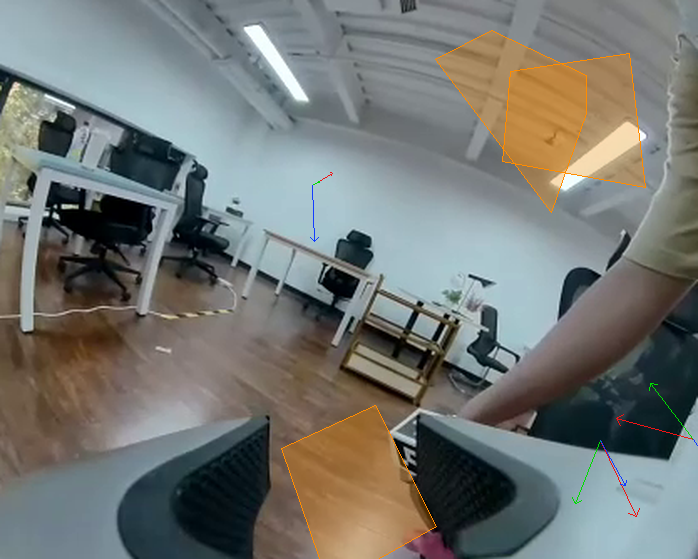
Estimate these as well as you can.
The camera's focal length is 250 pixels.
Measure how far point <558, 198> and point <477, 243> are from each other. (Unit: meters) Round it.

1.3 m.

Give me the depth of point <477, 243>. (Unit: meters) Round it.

3.0 m.

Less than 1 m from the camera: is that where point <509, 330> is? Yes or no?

No.

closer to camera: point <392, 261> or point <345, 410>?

Point <345, 410>.

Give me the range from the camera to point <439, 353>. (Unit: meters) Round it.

1.8 m.

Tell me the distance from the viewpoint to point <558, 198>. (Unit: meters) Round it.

2.7 m.

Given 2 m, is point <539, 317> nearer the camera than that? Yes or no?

No.

